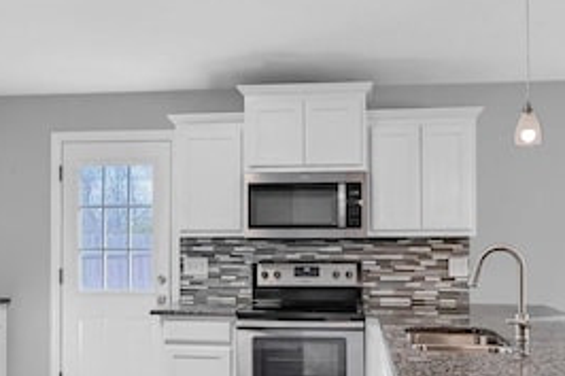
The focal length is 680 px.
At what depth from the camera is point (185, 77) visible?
4.50 metres

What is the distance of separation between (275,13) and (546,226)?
7.43ft

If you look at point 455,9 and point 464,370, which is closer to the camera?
point 464,370

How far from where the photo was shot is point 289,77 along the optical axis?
447 cm

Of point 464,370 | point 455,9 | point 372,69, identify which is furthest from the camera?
point 372,69

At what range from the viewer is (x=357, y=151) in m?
4.07

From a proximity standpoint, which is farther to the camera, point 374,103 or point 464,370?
point 374,103

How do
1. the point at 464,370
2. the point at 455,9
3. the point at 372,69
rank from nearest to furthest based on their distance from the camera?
the point at 464,370 < the point at 455,9 < the point at 372,69

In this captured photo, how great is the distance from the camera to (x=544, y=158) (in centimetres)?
446

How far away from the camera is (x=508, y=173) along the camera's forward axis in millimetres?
4484

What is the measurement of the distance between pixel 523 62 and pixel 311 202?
1540mm

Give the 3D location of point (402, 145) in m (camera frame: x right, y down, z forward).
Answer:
(0.72, -0.24, 4.12)

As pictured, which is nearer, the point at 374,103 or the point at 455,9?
the point at 455,9

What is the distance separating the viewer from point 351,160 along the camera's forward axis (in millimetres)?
4064

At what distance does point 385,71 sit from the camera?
436 centimetres

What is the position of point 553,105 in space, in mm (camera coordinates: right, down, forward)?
(1764, -525, 4498)

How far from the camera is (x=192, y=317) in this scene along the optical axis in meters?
3.86

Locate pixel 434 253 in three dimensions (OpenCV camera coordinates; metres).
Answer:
(0.97, 0.43, 4.33)

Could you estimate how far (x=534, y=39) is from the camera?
3.85 metres

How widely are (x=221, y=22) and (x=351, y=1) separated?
709mm

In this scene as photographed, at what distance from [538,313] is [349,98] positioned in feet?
5.37

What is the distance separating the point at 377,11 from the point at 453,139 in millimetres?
987

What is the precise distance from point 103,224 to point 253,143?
4.52 ft
